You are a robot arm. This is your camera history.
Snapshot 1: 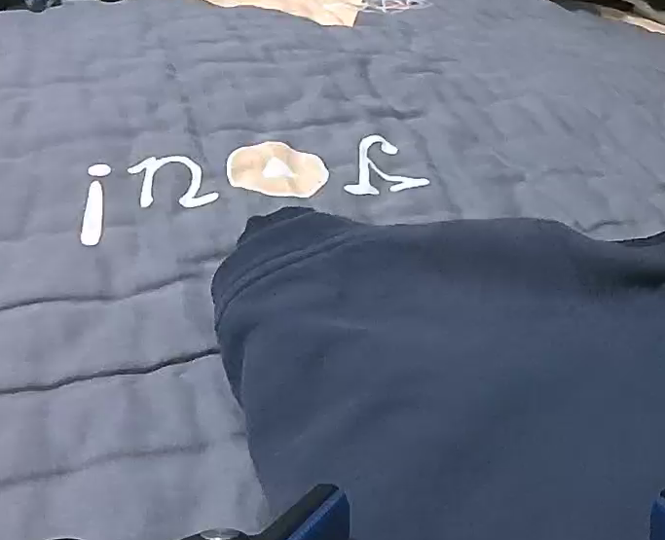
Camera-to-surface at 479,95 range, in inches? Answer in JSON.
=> {"result_in": 20.7}
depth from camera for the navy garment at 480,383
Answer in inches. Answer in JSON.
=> {"result_in": 7.9}
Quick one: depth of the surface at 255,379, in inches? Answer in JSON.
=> {"result_in": 9.0}
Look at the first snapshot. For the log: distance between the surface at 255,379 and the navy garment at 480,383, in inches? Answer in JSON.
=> {"result_in": 2.8}
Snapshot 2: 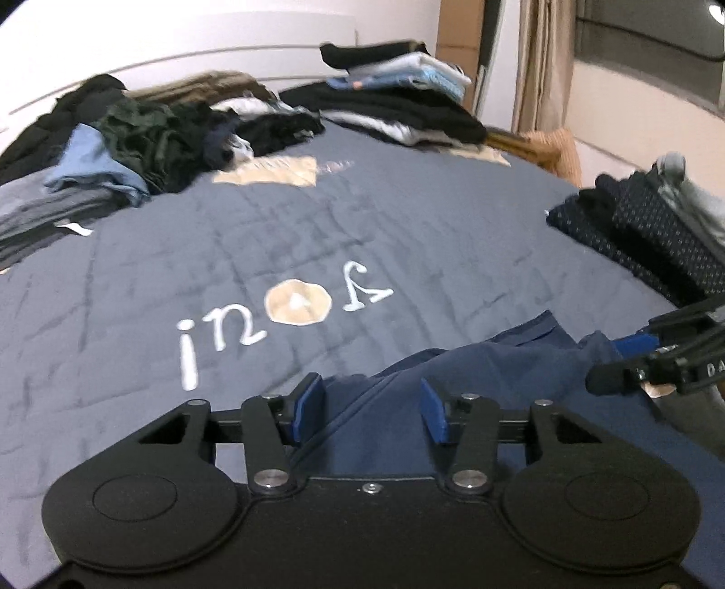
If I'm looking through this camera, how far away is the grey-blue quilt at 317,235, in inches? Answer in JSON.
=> {"result_in": 14.8}
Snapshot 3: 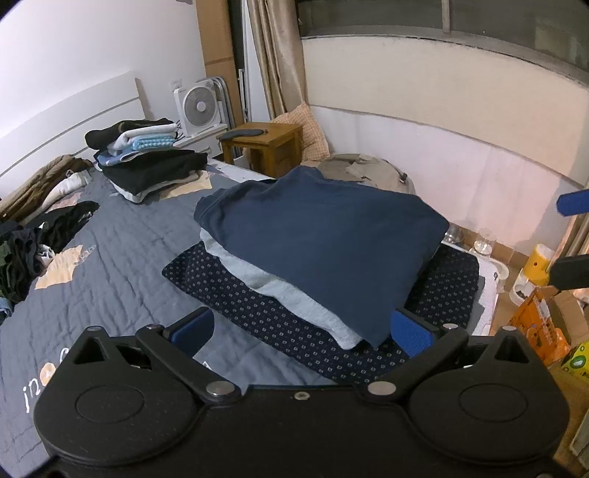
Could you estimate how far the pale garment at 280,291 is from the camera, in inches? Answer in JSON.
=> {"result_in": 11.9}
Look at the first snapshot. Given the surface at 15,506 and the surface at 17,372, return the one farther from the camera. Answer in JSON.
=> {"result": "surface at 17,372"}
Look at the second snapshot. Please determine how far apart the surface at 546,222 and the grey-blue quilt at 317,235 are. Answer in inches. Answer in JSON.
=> {"result_in": 13.1}
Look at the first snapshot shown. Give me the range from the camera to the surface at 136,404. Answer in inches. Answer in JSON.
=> {"result_in": 9.6}
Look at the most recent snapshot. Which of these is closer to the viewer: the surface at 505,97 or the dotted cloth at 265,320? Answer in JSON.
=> {"result": "dotted cloth at 265,320"}
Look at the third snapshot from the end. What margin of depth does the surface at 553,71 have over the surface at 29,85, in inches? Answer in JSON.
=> {"result_in": 5.3}
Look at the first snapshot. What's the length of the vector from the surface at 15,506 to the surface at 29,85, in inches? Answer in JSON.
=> {"result_in": 13.3}
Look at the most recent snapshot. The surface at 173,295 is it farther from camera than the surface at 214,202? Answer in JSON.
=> {"result": true}
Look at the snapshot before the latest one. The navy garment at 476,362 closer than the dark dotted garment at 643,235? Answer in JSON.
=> {"result": true}
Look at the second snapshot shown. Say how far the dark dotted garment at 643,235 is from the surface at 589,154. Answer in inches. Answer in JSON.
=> {"result_in": 45.2}
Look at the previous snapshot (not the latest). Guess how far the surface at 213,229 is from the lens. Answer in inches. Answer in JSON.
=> {"result_in": 14.7}
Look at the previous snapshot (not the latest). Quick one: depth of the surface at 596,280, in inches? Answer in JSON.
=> {"result_in": 13.4}
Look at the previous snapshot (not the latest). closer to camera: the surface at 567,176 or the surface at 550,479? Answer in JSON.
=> {"result": "surface at 550,479"}
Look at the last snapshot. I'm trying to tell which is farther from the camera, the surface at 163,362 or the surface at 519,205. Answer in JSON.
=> {"result": "surface at 519,205"}
